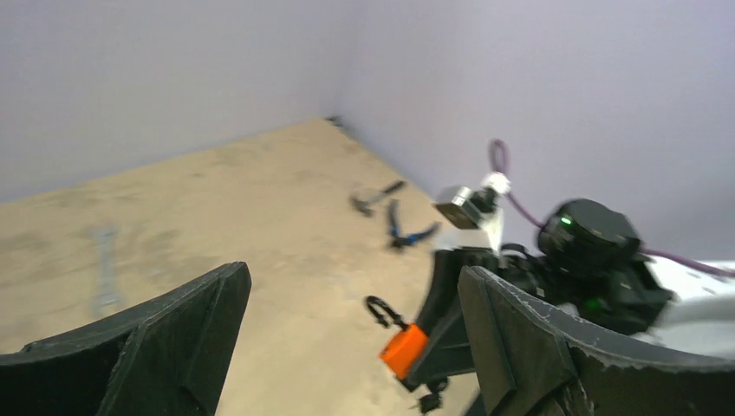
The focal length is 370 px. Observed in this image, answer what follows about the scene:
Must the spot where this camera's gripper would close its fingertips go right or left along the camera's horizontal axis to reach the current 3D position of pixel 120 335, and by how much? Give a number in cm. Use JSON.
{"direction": "left", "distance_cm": 4.4}

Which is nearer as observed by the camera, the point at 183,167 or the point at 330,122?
the point at 183,167

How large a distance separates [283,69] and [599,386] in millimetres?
875

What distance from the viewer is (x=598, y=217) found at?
33.2 centimetres

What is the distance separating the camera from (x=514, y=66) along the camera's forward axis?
69.9 cm

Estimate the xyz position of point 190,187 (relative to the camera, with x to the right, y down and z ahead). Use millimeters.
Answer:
(-345, -44, 698)

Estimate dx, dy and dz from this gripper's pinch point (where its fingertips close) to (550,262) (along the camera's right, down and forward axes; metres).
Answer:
(0.178, 0.025, 0.207)

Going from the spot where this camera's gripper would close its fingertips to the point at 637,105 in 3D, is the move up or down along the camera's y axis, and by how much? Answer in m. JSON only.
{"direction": "up", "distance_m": 0.194}

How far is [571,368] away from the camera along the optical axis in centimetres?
6.8

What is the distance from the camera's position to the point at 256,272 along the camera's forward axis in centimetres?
60.9

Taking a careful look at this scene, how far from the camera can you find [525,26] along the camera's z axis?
661 mm

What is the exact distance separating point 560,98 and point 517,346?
2.259 ft

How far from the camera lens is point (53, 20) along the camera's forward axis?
0.491 m

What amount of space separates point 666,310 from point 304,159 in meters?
0.708

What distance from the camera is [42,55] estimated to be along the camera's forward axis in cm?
50.4

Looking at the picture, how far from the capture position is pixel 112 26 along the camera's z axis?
541 mm

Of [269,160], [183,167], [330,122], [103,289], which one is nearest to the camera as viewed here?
[103,289]

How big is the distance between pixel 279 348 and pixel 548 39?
672 millimetres

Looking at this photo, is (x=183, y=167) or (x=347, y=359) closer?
(x=347, y=359)

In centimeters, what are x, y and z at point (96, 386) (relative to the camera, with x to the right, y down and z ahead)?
(-5.0, 3.1, 6.6)

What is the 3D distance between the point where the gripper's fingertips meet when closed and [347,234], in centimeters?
58.5

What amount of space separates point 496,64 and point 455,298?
0.547 m

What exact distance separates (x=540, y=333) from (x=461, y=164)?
801 mm

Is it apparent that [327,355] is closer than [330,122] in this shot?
Yes

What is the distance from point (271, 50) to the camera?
77.5cm

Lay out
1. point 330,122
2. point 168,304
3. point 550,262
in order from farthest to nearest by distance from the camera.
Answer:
point 330,122
point 550,262
point 168,304

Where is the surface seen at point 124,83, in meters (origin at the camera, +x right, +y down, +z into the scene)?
(-0.407, -0.208, 0.602)
